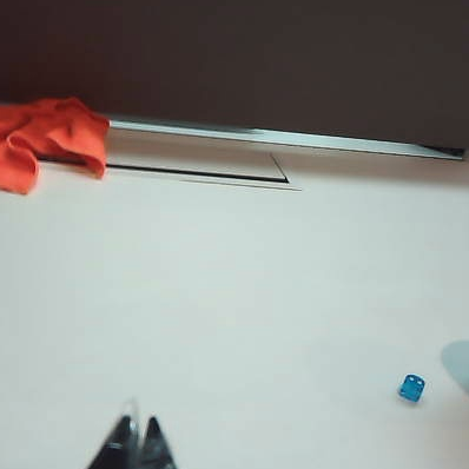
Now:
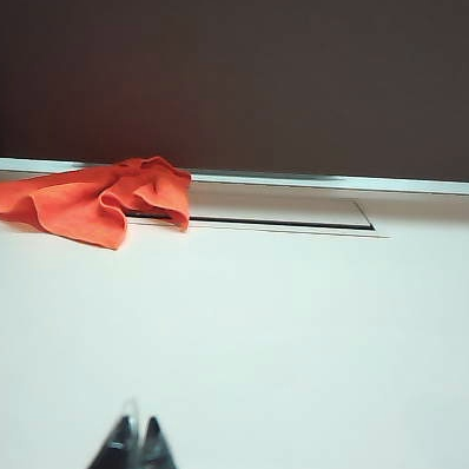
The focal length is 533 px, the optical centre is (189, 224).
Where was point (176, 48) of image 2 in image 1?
out of view
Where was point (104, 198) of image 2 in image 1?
[13, 140]
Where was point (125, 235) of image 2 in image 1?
[36, 179]
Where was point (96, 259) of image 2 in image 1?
[4, 204]
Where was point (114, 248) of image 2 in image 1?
[24, 193]
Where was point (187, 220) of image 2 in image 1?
[104, 167]
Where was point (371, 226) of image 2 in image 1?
[286, 179]
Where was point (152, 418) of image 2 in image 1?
moved
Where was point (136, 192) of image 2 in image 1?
[48, 135]
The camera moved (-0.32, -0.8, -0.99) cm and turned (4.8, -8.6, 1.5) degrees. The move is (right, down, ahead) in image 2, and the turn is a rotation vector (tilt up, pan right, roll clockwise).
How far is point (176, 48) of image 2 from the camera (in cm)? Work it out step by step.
Match in image 1: out of view, so can't triangulate
Estimated depth ≈ 64.9 cm
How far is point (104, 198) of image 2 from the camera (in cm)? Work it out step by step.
Match in image 1: (13, 140)
Lens distortion: small
With the camera's turn undone = (13, 140) rotated by (-4.8, 8.6, -1.5) degrees = (98, 191)
Parallax in y = 191 - 198 = -7 px, too small to triangulate
Estimated depth ≈ 61.0 cm
